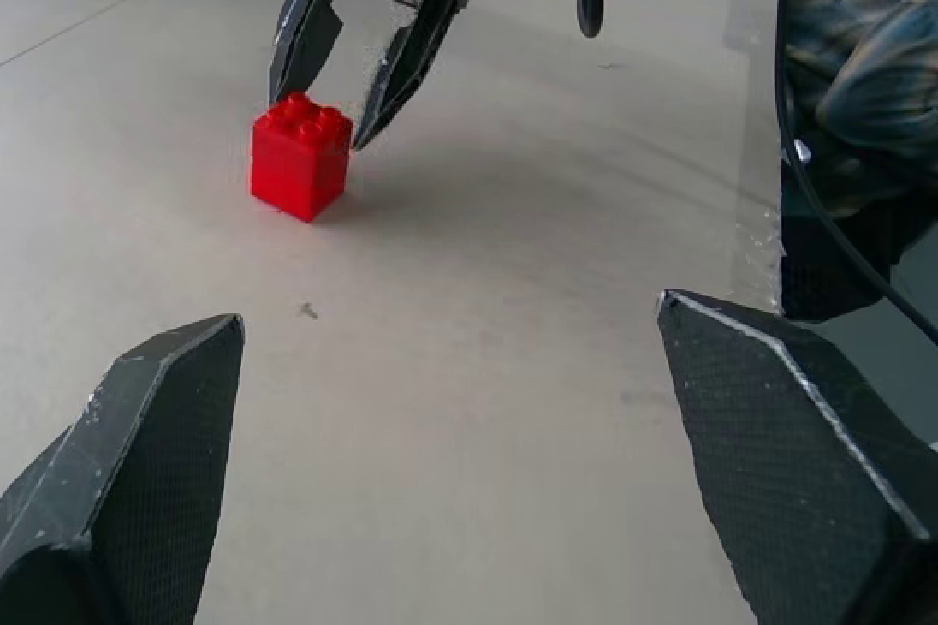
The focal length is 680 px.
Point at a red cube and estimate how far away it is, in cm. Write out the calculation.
Location: (300, 139)
Opposite edges: (290, 213), (308, 100)
Size in the image = sqrt((308 - 290)^2 + (213 - 100)^2) = 114 px
Real size ≈ 4.7 cm
Distance = focal length * real size / size in the image = 680 * 4.7 / 114 = 28.0 cm
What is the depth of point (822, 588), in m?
0.07
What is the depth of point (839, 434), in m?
0.06
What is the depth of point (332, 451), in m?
0.21
